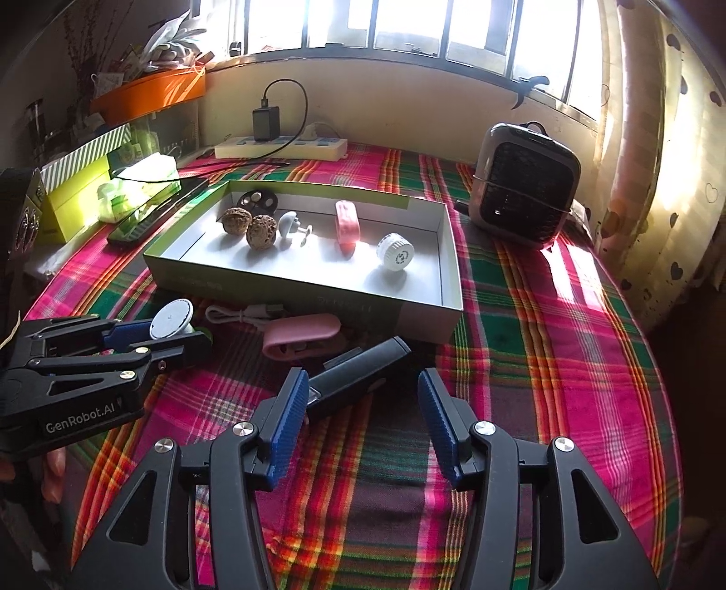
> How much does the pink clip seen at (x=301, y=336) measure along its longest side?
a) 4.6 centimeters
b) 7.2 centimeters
a)
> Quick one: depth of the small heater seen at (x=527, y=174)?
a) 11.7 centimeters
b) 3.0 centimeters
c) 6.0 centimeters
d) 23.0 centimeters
d)
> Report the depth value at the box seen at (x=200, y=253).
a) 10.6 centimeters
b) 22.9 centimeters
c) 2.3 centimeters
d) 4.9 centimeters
b)
